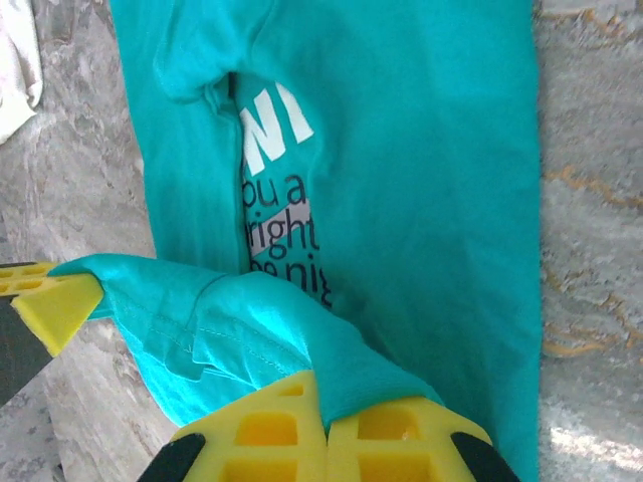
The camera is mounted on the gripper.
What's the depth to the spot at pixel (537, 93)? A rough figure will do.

11 cm

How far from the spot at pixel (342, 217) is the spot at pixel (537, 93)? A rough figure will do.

8 cm

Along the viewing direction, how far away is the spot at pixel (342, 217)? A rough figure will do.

16 cm

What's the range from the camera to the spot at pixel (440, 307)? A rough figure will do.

14 cm

